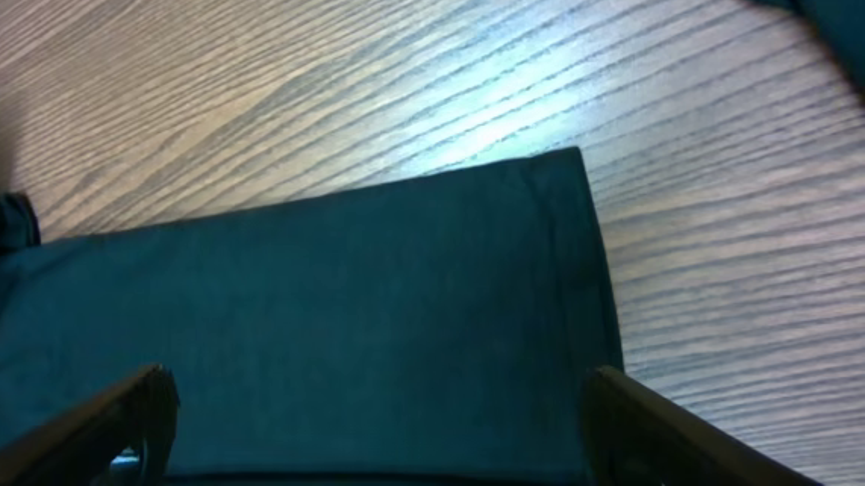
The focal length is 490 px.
1. I want to know how far the fabric located at <374, 321> is from the camera. Tell me briefly.
It's about 267 millimetres away.
